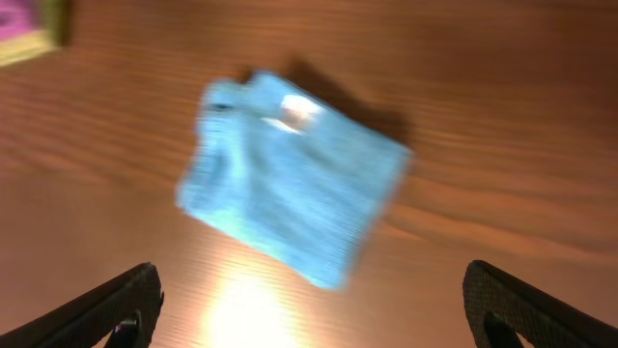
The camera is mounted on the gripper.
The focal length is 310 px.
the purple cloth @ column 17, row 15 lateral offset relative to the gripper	264 mm to the left
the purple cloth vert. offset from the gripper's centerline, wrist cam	83 mm up
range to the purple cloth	283 mm
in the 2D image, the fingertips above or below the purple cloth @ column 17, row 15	below
